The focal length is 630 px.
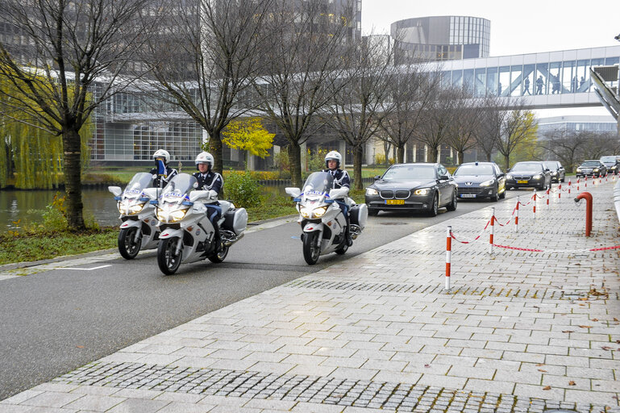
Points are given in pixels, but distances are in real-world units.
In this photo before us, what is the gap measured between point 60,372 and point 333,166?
22.2ft

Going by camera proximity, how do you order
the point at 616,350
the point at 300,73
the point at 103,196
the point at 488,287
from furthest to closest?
the point at 103,196
the point at 300,73
the point at 488,287
the point at 616,350

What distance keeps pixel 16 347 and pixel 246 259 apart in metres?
5.41

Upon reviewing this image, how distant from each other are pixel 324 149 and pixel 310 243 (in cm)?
5952

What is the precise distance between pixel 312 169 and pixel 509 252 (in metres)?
49.3

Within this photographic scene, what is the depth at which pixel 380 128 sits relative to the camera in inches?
1254

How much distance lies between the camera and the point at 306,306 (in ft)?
22.9

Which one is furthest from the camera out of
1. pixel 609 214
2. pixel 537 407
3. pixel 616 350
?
pixel 609 214

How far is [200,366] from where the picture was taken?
4879 millimetres

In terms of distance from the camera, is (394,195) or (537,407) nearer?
(537,407)

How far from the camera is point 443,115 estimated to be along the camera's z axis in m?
38.8

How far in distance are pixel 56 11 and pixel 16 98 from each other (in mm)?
2060

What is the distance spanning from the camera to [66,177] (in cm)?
1415

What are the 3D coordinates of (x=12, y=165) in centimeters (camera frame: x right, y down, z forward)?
(-1828, -250, 3888)

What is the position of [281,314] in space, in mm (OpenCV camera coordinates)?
(-294, 1121, 6590)

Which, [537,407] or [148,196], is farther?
[148,196]

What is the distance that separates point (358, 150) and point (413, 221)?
12.8m

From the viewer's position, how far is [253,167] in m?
74.4

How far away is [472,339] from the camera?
5.49 m

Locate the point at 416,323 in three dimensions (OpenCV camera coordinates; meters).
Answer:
(1.02, 1.13, 6.09)

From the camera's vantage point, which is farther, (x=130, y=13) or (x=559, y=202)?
(x=559, y=202)

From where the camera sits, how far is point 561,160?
70312 millimetres

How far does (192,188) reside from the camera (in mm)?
9367
